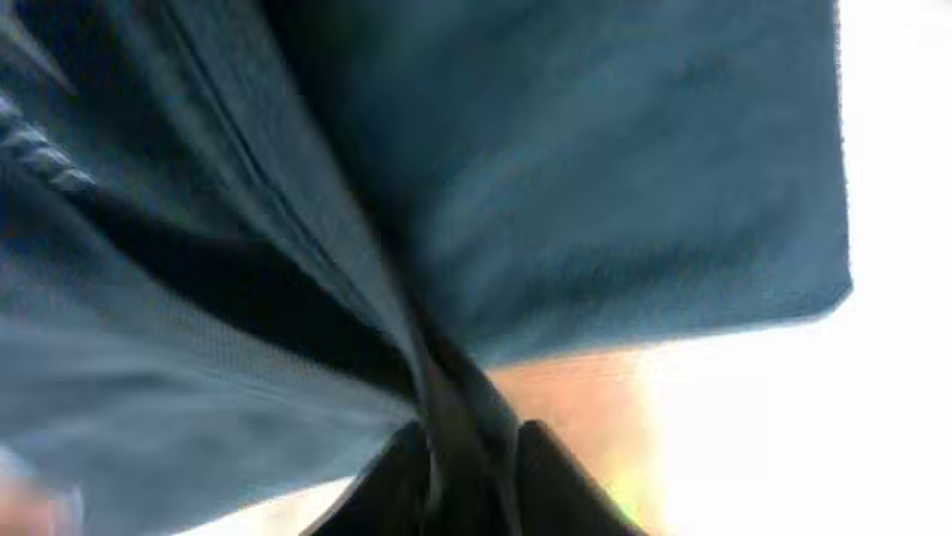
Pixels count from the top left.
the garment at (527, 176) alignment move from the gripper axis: right by 1 centimetre; up by 4 centimetres
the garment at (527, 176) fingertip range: 7 centimetres
